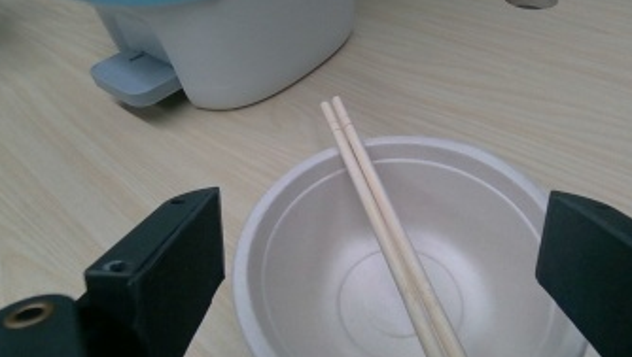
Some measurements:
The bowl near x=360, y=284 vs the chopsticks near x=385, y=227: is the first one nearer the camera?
no
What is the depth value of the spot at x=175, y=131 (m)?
0.293 meters
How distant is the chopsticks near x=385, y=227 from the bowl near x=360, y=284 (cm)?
4.6 centimeters
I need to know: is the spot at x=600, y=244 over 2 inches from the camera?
yes
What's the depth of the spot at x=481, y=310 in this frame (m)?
0.179 meters
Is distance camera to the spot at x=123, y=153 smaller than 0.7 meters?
yes
